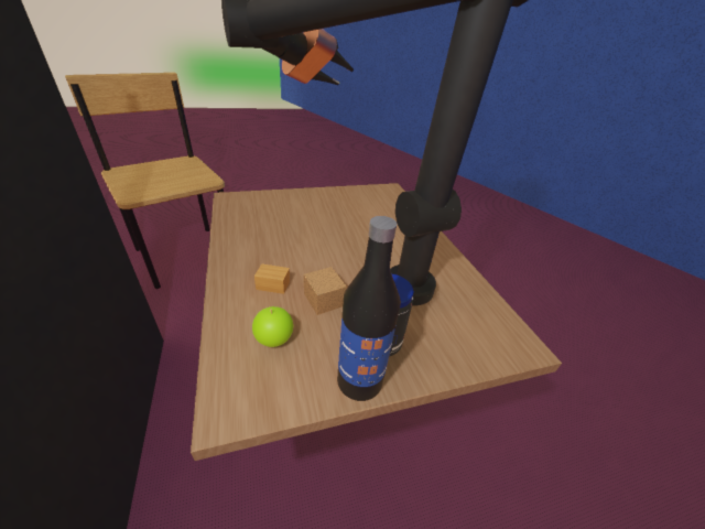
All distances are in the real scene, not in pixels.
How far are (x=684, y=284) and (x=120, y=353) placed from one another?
2818mm

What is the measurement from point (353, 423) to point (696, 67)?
8.172 ft

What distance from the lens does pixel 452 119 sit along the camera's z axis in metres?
0.485

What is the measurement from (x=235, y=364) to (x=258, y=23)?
1.969 feet

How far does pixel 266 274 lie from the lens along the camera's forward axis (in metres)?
0.687

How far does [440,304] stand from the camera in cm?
70.9

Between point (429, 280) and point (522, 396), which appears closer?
point (429, 280)

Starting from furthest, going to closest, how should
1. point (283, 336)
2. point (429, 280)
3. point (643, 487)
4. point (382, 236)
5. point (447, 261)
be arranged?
point (643, 487), point (447, 261), point (429, 280), point (283, 336), point (382, 236)

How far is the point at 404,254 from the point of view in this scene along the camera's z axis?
2.182ft

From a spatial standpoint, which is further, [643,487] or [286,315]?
[643,487]

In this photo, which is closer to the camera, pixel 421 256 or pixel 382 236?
pixel 382 236

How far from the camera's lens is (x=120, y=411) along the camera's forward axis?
921 mm

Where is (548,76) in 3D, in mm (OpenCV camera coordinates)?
(1347, -1294, 2276)

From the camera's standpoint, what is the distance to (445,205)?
58.7 centimetres

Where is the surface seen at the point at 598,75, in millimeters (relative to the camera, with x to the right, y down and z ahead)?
(1540, -1181, 2067)

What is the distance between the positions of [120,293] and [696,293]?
111.02 inches

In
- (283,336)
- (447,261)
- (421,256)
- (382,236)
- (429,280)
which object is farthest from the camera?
(447,261)

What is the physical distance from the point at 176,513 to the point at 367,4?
1255mm

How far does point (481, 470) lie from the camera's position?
1060mm

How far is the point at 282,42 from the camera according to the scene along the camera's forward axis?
0.662m

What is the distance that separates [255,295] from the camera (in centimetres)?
68.9

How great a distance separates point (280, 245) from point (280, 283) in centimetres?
18.4

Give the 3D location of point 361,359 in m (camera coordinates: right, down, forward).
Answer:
(0.013, 0.132, 0.457)
